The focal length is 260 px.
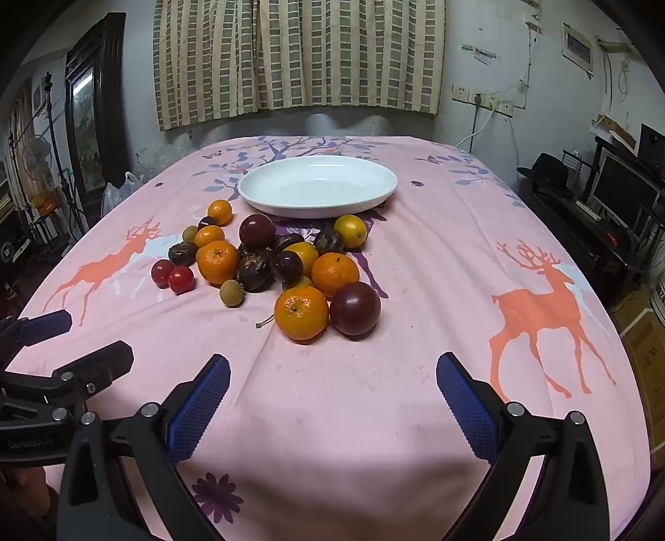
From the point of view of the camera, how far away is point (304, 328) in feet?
0.619

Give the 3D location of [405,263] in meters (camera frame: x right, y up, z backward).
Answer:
(0.078, 0.022, -0.270)

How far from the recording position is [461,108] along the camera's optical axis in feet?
2.930

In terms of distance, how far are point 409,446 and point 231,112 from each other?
1.264m

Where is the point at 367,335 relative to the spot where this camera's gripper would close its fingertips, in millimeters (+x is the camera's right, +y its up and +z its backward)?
(26, -6, -75)

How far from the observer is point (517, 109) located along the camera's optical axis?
806mm

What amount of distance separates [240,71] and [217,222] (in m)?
0.914

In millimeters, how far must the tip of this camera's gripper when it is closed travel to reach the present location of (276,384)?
71

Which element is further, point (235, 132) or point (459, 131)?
point (235, 132)

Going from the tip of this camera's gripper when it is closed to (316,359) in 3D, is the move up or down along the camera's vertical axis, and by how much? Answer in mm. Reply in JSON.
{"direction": "down", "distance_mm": 21}

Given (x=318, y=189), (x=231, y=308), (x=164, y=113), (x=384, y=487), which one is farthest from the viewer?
(x=164, y=113)

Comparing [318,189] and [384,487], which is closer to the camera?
[384,487]

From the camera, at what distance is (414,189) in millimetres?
427

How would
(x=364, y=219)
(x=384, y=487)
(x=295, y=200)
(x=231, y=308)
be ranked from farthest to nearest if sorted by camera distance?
(x=295, y=200) → (x=364, y=219) → (x=231, y=308) → (x=384, y=487)

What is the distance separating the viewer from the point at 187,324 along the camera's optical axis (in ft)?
0.684

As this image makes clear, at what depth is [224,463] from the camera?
0.125 metres

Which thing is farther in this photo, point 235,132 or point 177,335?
point 235,132

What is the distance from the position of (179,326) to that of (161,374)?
0.171ft

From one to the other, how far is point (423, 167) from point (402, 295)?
433 mm

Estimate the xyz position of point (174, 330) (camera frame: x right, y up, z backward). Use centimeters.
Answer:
(-14.8, -4.4, -20.2)

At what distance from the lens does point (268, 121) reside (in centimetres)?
105.2

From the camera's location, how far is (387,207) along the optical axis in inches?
14.38

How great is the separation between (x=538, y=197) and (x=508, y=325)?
1165 millimetres

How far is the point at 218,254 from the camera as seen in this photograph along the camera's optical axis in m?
0.235

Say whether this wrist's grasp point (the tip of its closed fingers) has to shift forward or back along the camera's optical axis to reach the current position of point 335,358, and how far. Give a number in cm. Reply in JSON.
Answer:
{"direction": "forward", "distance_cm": 6.0}

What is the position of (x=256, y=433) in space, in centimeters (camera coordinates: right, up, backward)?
(-5.2, -9.9, -14.4)

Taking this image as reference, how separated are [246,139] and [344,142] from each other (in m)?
0.359
